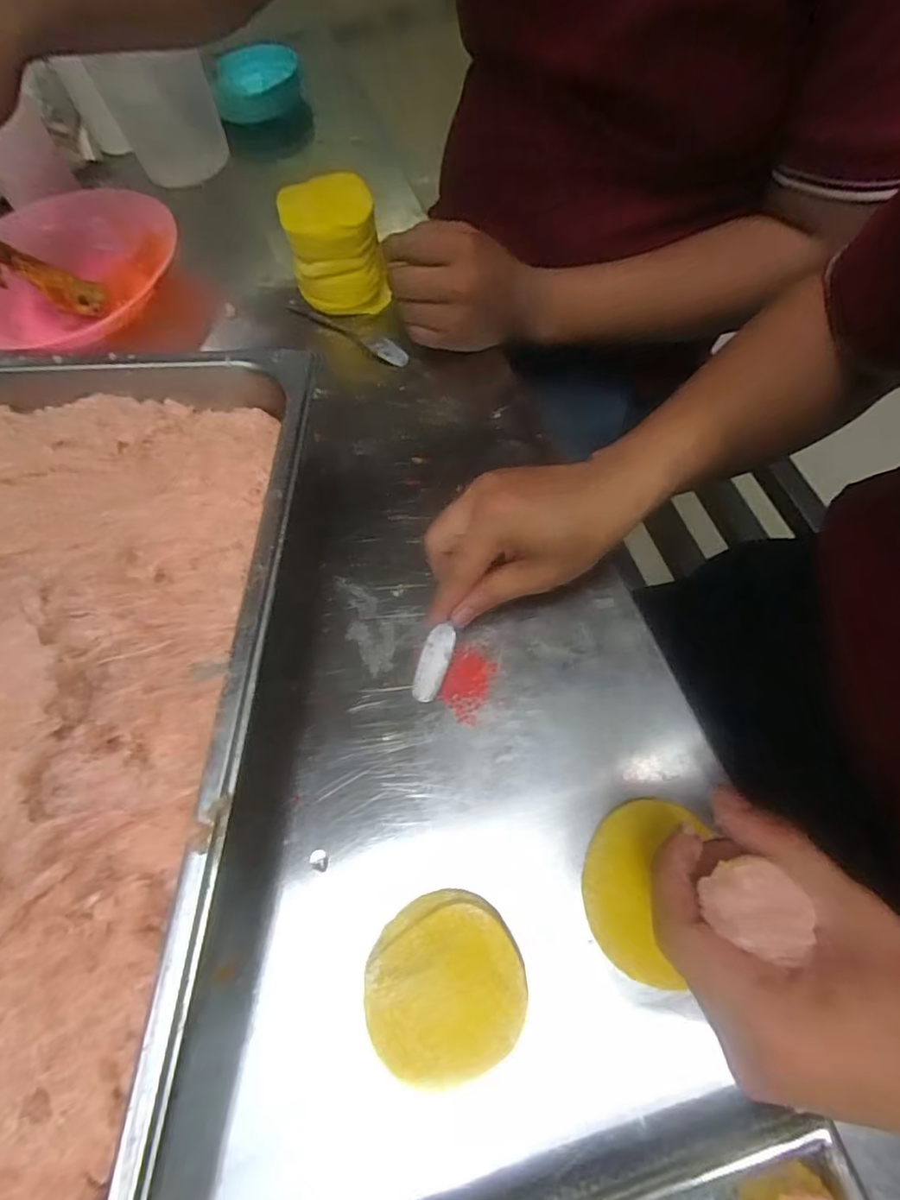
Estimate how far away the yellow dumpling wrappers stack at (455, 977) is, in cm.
28.8
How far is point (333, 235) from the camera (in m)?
0.464
